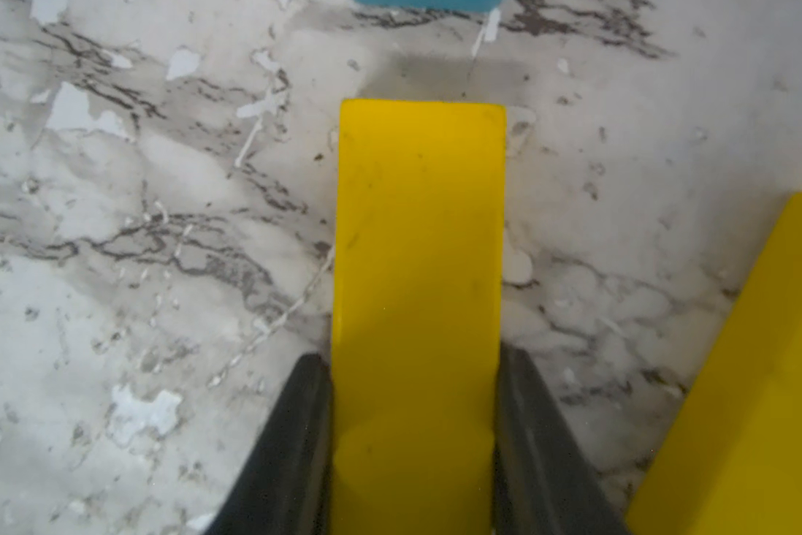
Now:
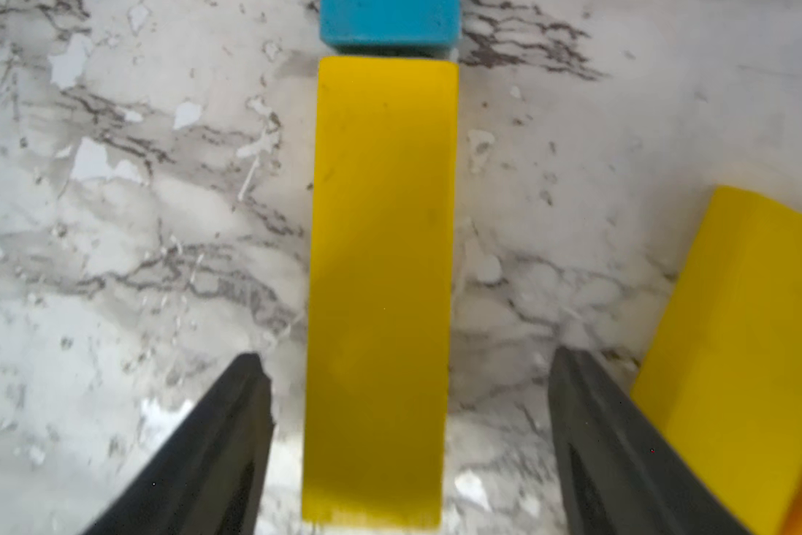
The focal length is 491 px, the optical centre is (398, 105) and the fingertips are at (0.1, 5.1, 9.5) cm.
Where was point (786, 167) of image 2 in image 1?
out of view
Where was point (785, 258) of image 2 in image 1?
out of view
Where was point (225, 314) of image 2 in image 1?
[212, 295]
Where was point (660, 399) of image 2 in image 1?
[714, 432]
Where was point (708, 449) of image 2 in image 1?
[771, 496]
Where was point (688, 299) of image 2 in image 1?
[752, 320]
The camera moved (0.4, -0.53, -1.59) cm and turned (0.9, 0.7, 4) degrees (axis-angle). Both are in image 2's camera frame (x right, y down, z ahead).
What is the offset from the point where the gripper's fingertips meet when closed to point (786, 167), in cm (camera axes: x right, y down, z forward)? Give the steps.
Match in image 1: out of view, so can't triangulate
Estimated depth ~ 11.5 cm
Right of the camera ~ 9.1 cm
Down from the camera ~ 1.3 cm
From the fingertips = (right, down, depth) - fingertips = (9.1, 1.3, 11.5) - (0.1, 5.1, 9.5) = (9.0, -3.8, 2.0) cm
Would the fingertips close on that exact spot? no
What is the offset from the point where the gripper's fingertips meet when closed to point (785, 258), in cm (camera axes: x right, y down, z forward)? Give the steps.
Match in image 1: out of view, so can't triangulate
Estimated depth ~ 10.1 cm
Right of the camera ~ 8.0 cm
Down from the camera ~ 2.9 cm
From the fingertips = (right, down, depth) - fingertips = (8.0, 2.9, 10.1) - (0.1, 5.1, 9.5) = (7.9, -2.2, 0.6) cm
Would the fingertips close on that exact spot? no
